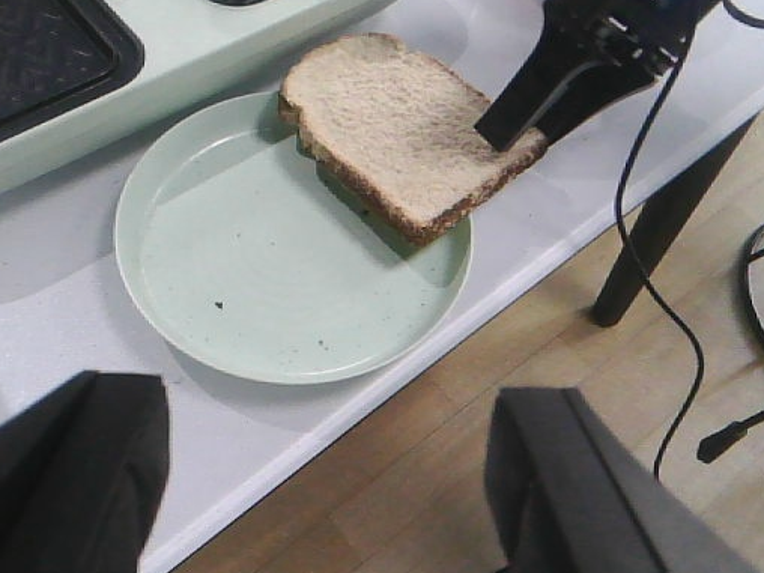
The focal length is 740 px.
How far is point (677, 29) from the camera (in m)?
0.347
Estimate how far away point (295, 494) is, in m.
1.121
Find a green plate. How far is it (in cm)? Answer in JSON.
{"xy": [257, 265], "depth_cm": 39.0}
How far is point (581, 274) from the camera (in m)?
1.358
